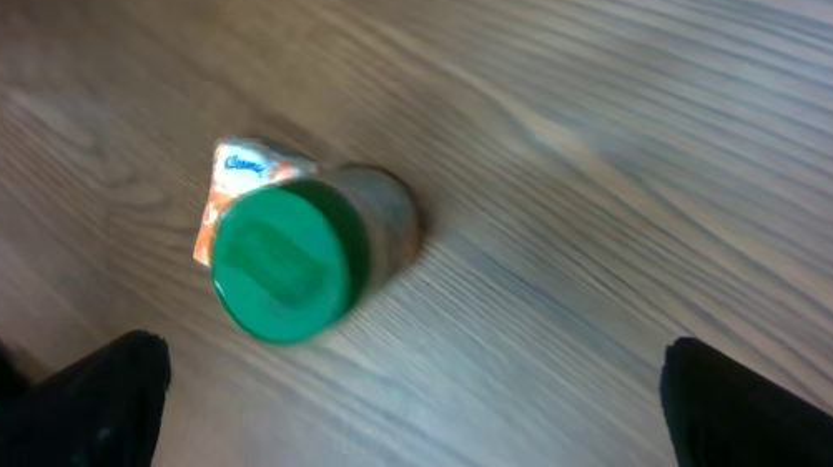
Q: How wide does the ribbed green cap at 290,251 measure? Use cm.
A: 6.7 centimetres
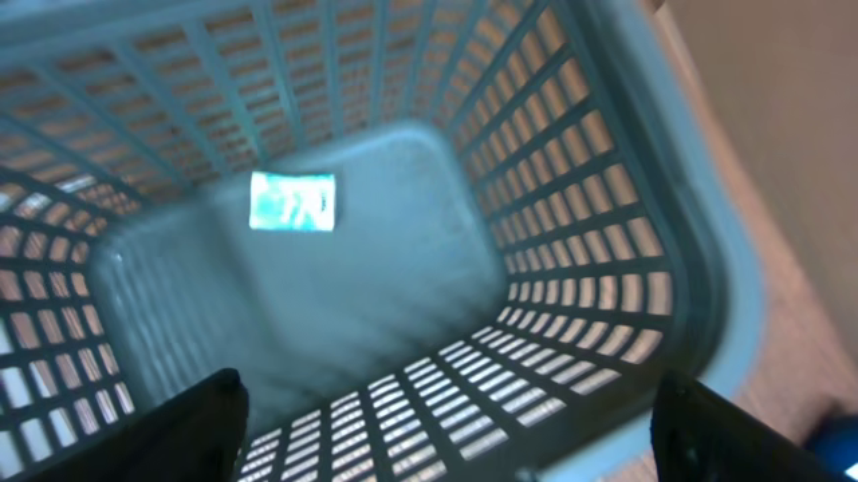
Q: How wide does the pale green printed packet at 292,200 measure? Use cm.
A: 5.1 centimetres
